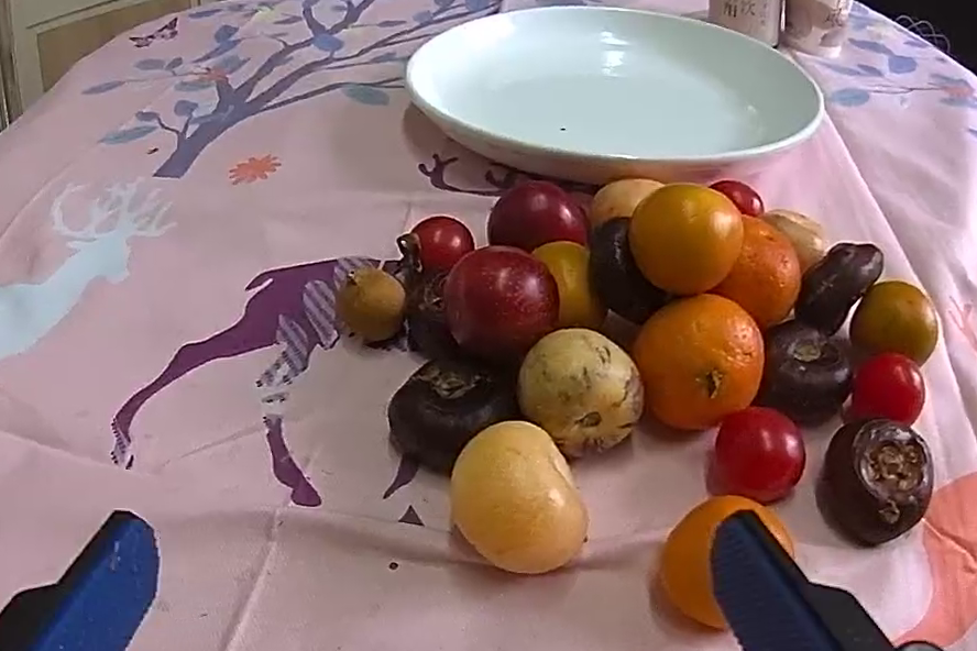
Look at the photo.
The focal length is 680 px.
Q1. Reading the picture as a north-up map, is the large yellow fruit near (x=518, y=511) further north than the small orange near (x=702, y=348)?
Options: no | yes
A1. no

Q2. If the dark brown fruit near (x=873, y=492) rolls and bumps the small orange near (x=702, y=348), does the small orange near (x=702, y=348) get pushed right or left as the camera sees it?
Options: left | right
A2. left

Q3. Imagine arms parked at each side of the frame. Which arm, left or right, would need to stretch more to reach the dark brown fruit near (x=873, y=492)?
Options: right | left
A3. left

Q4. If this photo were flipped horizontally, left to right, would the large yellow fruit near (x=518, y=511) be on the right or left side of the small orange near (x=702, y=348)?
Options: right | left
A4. right

